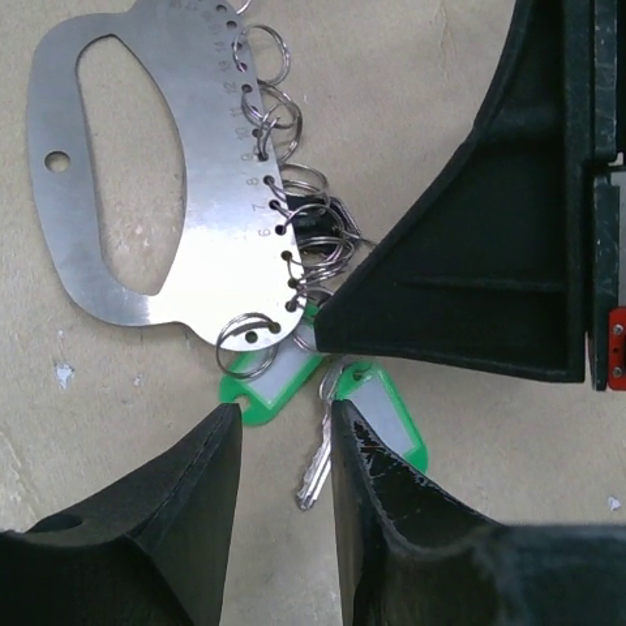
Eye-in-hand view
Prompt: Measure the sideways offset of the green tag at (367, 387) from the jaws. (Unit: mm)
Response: Looks like 26 mm right.

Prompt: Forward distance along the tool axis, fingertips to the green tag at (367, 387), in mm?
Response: About 35 mm.

